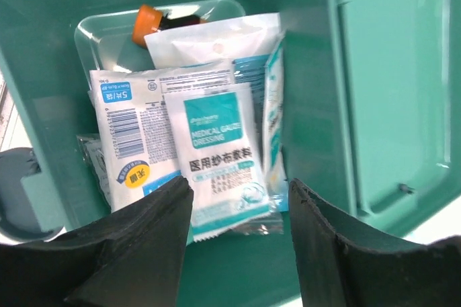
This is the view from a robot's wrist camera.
Q1. How far does the TCP still need to travel forward to reach the level of the gauze dressing packet @ <211, 117>? Round it. Reply in plain English.
A1. I'd say 5 cm.

Q2. Is the gauze dressing packet @ <211, 117> leftward or rightward of the gripper? Reply in plain English.
A2. Hmm, left.

